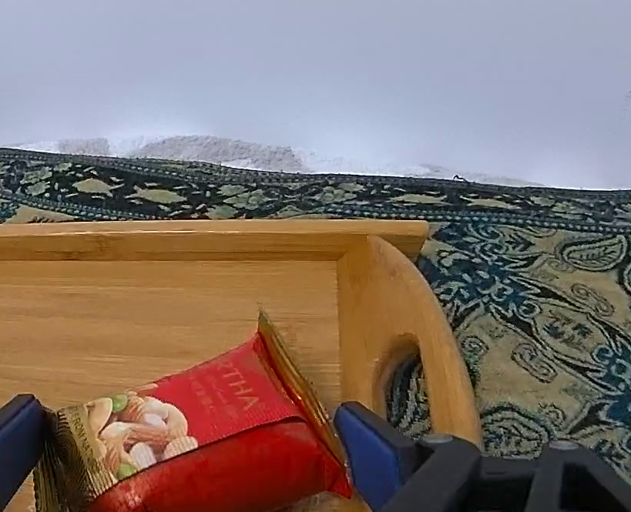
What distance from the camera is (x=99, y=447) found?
11.4cm

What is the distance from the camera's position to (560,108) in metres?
0.412

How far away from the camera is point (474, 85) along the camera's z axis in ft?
1.351

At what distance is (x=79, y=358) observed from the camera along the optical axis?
8.31 inches

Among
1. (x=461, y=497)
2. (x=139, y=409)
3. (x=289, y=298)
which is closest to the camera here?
(x=461, y=497)

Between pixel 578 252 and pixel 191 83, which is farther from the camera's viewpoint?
pixel 191 83

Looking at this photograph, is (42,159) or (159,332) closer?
(159,332)

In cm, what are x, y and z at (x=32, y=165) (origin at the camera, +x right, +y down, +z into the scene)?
(-21.8, -7.3, 40.6)

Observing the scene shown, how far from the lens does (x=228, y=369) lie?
0.139 m

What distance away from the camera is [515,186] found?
400 millimetres

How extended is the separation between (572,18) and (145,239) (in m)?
0.343

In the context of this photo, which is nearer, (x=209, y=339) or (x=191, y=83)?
(x=209, y=339)

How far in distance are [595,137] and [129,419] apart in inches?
16.71

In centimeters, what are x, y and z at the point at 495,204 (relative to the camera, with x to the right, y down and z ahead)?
(11.9, -3.3, 36.4)

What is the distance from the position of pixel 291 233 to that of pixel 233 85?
0.698ft

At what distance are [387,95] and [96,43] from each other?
9.21 inches

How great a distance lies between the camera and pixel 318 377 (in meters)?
0.208

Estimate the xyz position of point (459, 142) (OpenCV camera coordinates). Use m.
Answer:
(0.115, -0.088, 0.435)

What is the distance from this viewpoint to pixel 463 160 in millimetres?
442

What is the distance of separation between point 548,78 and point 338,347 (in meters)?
0.301

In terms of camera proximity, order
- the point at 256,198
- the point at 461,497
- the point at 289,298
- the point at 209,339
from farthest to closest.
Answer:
the point at 256,198
the point at 289,298
the point at 209,339
the point at 461,497

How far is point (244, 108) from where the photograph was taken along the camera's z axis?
43.9 cm

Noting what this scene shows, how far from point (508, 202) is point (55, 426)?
0.322 metres
